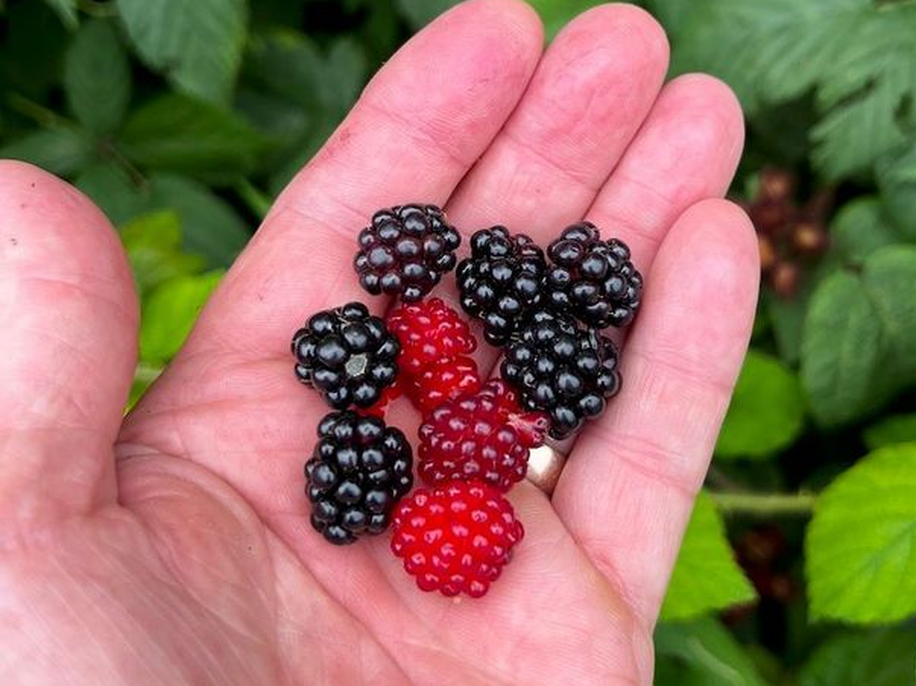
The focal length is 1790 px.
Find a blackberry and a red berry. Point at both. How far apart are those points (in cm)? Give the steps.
Blackberry: at (356, 475), depth ≈ 29.6 cm
Red berry: at (456, 536), depth ≈ 29.2 cm
Offset across the image ≈ 1.9 cm
Depth offset = 29.6 - 29.2 = 0.4 cm
Total distance = √(offset across the image² + depth offset²) = √(1.9² + 0.4²) = 1.9 cm
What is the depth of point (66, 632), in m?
0.255
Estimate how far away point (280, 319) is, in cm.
31.8
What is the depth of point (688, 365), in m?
0.319
